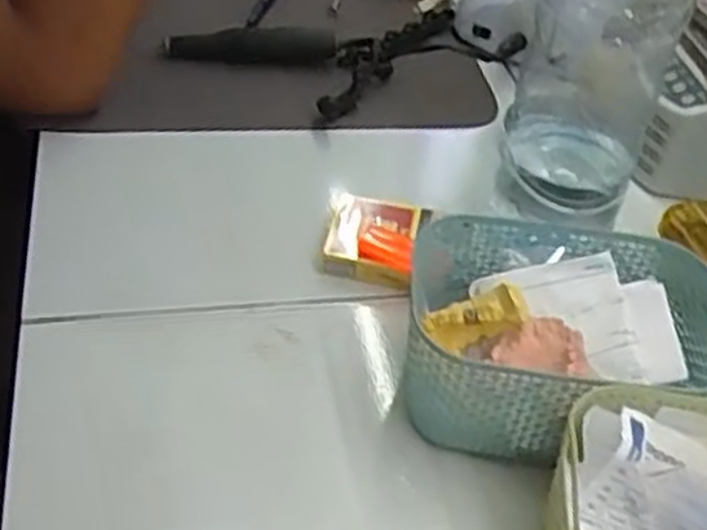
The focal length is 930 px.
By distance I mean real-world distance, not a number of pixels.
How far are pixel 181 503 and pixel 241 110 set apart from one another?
32.5 cm

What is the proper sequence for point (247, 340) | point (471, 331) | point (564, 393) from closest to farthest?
point (564, 393), point (471, 331), point (247, 340)

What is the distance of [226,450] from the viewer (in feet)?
1.896

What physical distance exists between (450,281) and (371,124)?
0.232 meters

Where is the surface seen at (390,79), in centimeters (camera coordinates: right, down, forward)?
(3.2, -15.9, 79.8)

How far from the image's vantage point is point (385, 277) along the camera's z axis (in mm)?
610

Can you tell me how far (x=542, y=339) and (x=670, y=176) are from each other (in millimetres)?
245

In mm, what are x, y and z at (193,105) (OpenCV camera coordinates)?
(-130, -130, 750)

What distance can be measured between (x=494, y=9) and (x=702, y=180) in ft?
0.841

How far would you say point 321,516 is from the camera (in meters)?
0.565

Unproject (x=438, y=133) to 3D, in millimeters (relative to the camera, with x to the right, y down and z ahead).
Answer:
(69, -107, 761)

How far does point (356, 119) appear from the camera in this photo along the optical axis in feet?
2.472

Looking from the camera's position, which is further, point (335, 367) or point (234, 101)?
point (234, 101)

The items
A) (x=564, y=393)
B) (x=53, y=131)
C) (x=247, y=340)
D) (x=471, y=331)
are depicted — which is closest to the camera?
(x=564, y=393)

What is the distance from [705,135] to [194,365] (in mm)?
400

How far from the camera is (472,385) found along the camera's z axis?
471 millimetres

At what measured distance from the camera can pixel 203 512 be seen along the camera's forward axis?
57.5cm

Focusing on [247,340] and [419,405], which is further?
[247,340]

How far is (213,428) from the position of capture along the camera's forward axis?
58.0cm

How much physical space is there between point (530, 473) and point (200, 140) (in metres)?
0.372

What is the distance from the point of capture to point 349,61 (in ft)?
2.639

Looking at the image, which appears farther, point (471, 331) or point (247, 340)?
point (247, 340)

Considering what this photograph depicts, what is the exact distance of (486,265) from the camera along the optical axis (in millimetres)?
563
